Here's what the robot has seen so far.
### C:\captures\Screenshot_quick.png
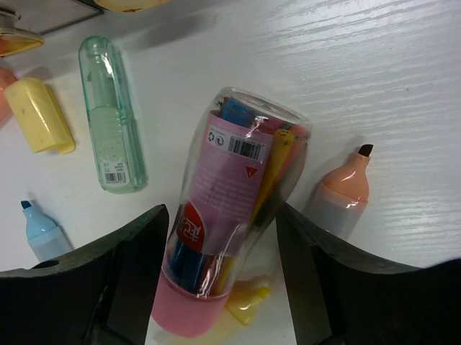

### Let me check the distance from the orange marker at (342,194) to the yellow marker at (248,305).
0.089 m

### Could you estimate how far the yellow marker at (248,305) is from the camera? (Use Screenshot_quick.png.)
0.171 m

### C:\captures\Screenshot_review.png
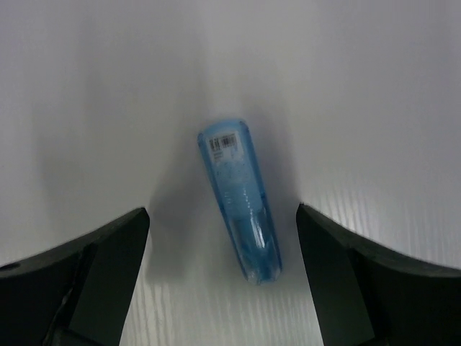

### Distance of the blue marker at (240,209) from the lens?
0.141 m

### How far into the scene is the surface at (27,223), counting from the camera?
0.162 m

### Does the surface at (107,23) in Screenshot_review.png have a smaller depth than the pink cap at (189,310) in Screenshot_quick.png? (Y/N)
N

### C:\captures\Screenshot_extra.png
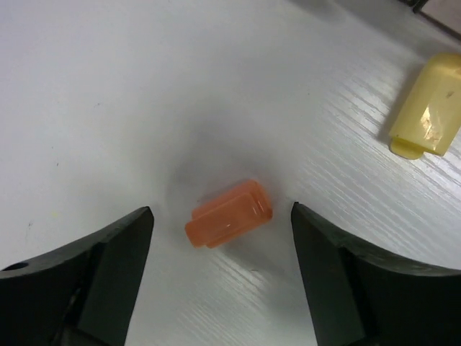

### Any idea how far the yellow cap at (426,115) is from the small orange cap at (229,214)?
0.100 m

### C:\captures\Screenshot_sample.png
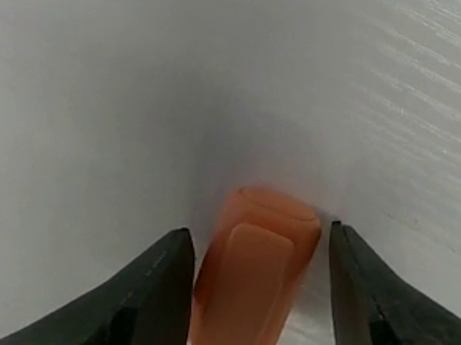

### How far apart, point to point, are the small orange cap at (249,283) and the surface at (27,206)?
0.062 m

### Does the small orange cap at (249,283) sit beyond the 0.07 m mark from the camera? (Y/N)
Y

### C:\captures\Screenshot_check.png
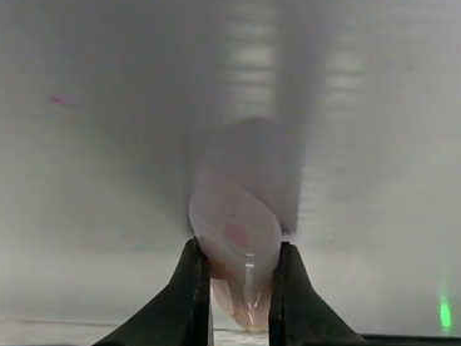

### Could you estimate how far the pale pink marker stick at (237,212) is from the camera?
0.121 m

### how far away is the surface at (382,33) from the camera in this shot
0.076 m

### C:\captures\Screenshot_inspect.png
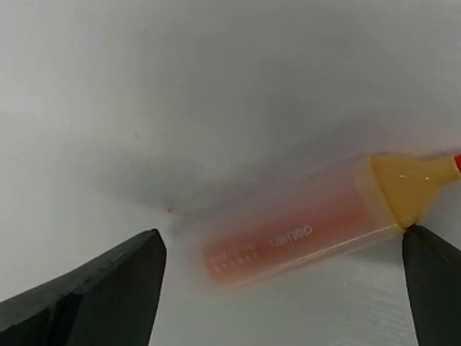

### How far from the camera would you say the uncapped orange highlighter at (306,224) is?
0.151 m

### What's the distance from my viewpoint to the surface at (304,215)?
0.151 m

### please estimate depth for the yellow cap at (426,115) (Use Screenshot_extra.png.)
0.118 m

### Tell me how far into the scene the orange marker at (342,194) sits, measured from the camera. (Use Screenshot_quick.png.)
0.137 m

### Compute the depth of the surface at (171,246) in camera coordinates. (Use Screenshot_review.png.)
0.156 m

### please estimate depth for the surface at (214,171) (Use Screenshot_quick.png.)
0.112 m

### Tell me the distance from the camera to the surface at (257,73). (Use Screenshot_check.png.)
0.085 m

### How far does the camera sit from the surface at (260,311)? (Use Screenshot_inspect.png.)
0.175 m

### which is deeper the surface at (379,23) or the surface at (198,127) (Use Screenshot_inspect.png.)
the surface at (198,127)

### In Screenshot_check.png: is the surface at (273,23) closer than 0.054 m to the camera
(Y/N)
N

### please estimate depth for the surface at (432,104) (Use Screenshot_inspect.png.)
0.131 m

